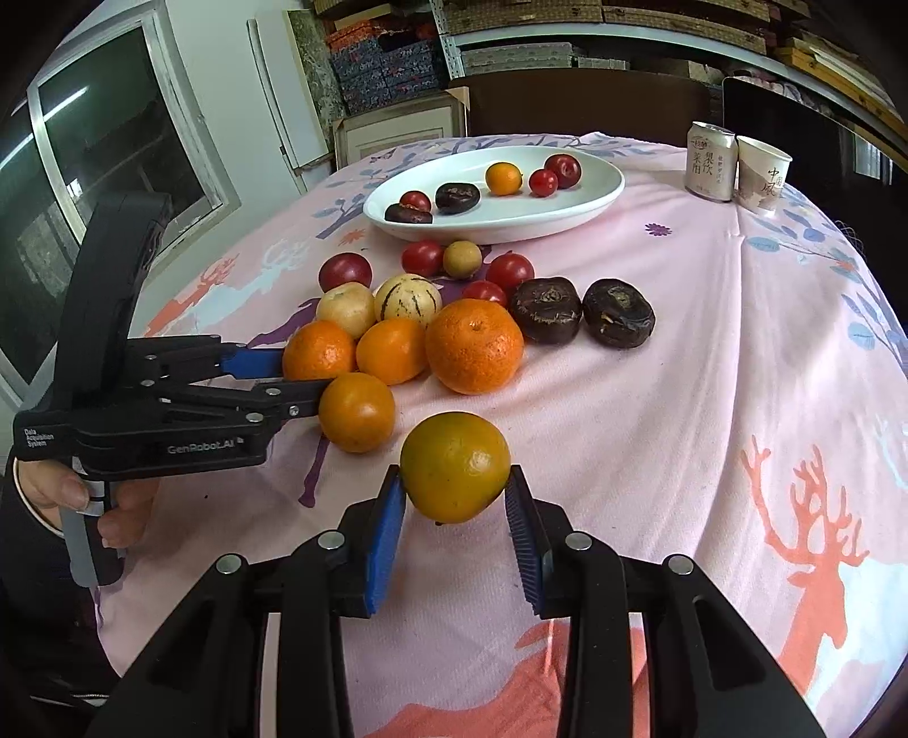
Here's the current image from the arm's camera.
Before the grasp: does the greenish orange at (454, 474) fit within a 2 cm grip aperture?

No

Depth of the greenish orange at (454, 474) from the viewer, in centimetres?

~10.4 cm

